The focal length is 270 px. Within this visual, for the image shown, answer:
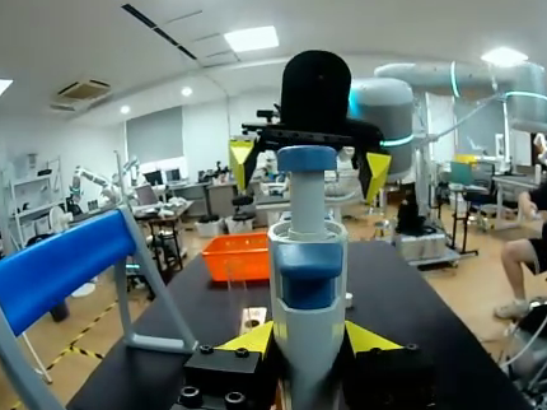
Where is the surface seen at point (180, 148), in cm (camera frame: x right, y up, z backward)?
(-207.1, 125.2, -562.7)

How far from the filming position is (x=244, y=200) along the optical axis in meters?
3.77

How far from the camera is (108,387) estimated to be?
314 mm

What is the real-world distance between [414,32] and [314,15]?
52.17 inches

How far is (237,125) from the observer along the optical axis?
5.41 m

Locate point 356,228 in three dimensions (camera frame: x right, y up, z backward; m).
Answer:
(1.200, -0.337, -3.766)

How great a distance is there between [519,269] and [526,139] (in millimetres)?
5919

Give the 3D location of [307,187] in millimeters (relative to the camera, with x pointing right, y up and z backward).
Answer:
(11, 6, -89)

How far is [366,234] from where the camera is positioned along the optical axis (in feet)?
11.20

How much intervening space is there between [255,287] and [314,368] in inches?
23.55

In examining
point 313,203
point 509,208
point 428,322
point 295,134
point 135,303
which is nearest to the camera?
point 313,203

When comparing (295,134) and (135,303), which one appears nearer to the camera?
(295,134)

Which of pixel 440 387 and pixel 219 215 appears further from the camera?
pixel 219 215

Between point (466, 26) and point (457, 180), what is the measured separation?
197.3 centimetres

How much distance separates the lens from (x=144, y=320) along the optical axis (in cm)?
53.3

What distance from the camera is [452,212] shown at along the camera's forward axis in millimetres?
3920

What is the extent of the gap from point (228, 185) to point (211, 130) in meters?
1.81

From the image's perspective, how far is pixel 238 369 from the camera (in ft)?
0.23

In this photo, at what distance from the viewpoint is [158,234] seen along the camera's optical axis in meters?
2.81

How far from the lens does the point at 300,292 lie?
3.33 inches

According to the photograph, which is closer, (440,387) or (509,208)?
(440,387)

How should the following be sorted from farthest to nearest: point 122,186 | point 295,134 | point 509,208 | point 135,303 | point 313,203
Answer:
1. point 509,208
2. point 122,186
3. point 135,303
4. point 295,134
5. point 313,203

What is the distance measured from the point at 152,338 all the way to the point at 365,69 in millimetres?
4750
